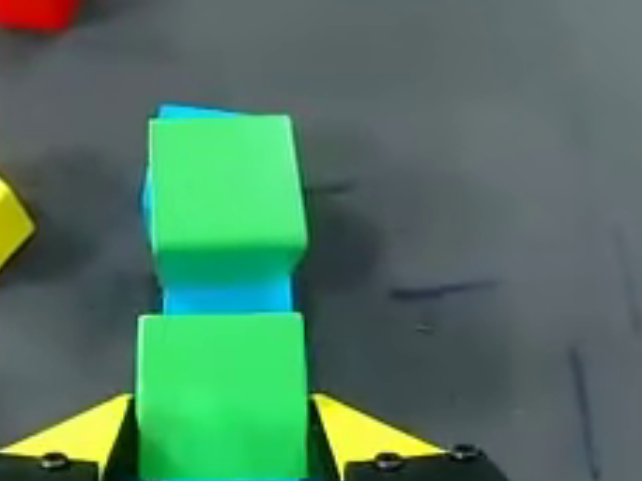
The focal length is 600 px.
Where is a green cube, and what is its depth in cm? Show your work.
Position in the image: (221, 378)
Edges: (136, 396), (305, 396)
Size in pixels = 305 - 136 = 169 px
Real size ≈ 2.8 cm
Depth = focal length × real size / size in pixels = 600 × 2.8 / 169 = 9.9 cm
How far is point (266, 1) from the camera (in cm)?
21.7
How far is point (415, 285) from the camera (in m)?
0.17
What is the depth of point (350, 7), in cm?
22.0
